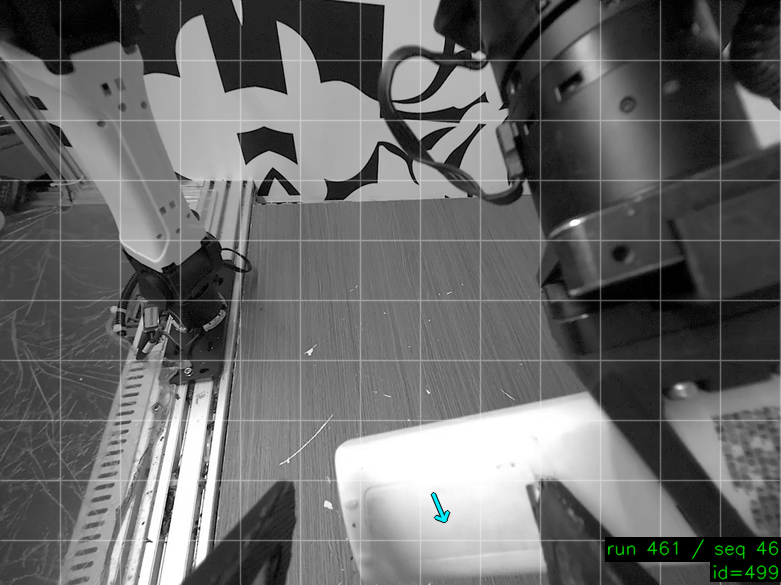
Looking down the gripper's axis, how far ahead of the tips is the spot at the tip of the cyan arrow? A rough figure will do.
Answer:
About 7 mm
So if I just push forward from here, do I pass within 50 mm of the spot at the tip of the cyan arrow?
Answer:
Yep
